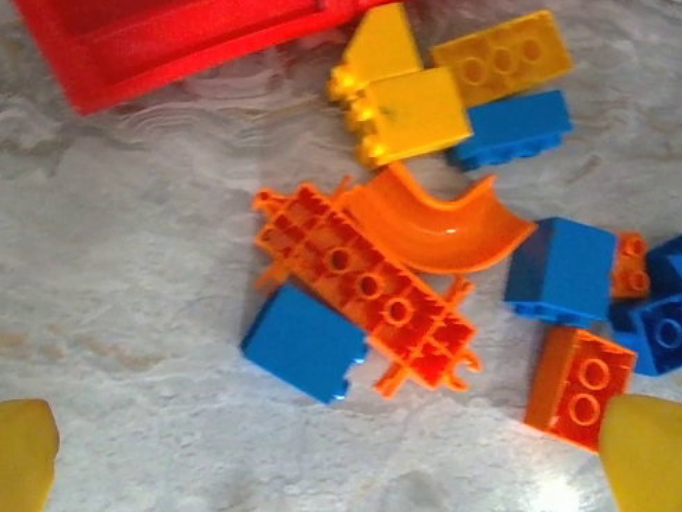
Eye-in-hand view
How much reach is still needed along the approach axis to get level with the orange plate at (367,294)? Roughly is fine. About 0.12 metres
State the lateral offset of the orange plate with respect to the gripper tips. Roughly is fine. Right: 0.02 metres
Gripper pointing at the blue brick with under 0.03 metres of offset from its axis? No
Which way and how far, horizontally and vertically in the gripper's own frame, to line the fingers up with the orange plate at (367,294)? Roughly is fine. Right: 0.02 metres, down: 0.05 metres
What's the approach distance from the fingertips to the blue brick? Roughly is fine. About 0.10 metres
